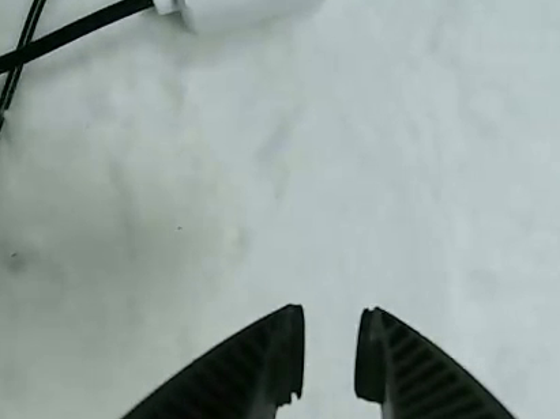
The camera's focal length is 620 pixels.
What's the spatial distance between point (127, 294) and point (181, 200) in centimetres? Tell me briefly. Approximately 3.7 centimetres.
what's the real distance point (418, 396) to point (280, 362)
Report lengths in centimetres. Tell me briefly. ~2.9 centimetres
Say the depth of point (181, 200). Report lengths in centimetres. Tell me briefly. Depth: 21.2 centimetres.
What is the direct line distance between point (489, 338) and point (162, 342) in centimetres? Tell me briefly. I'd say 11.1 centimetres.
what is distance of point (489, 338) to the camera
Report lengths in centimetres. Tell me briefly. About 20.5 centimetres from the camera.
